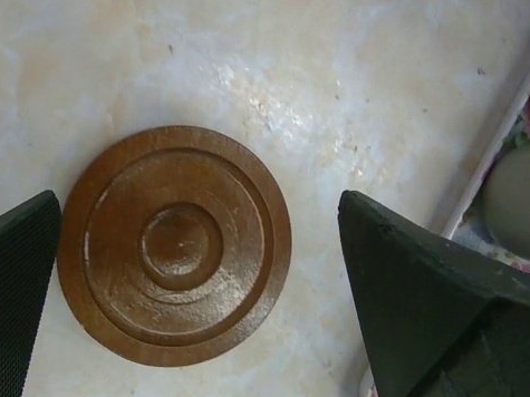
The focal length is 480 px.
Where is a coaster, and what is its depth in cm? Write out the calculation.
Position in the image: (175, 241)
Opposite edges: (158, 365), (192, 127)
Apparent size = sqrt((192 - 158)**2 + (365 - 127)**2) = 240 px
Real size ~ 10.9 cm
Distance from the camera = focal length * real size / apparent size = 480 * 10.9 / 240 = 21.8 cm
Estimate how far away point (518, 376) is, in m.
0.07
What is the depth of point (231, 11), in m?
0.24
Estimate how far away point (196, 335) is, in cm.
22.3
